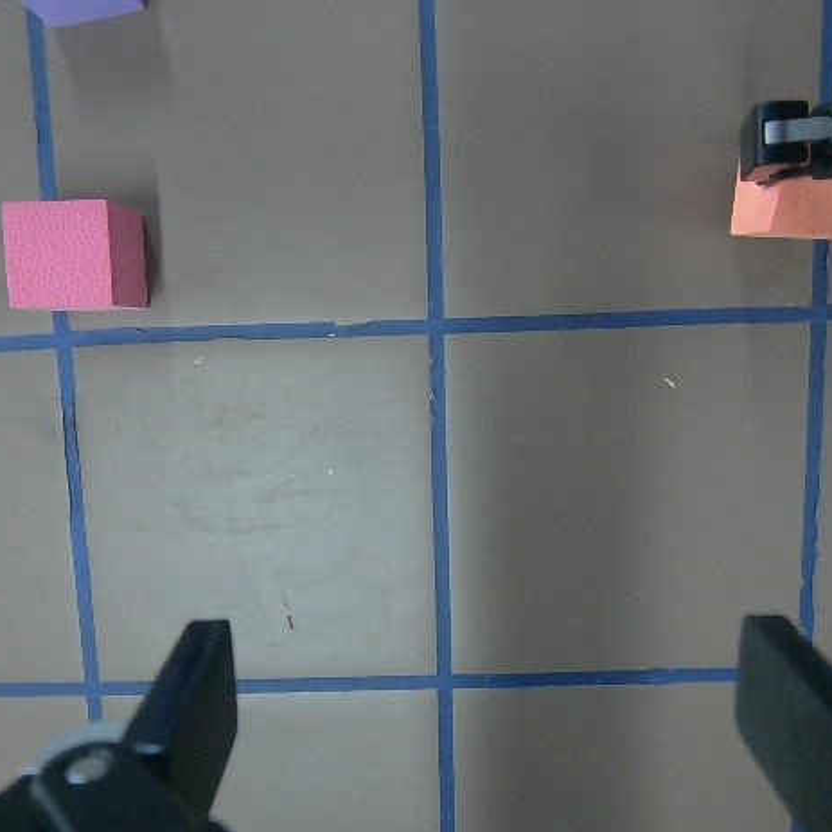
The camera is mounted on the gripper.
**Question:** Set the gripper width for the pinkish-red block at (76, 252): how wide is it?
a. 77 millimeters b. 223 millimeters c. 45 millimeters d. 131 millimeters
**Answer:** a.

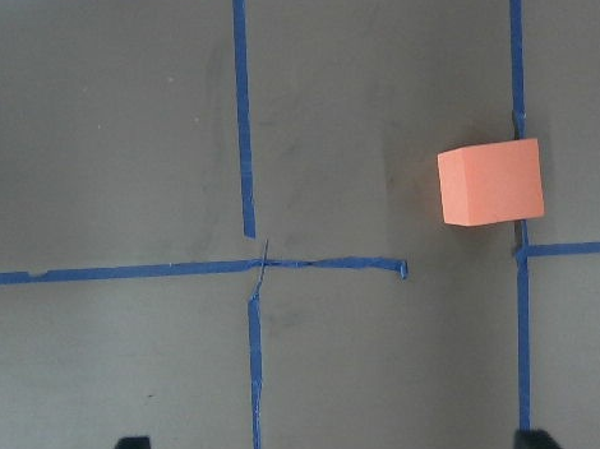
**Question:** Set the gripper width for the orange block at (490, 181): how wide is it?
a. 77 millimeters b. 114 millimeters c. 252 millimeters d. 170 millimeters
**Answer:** a.

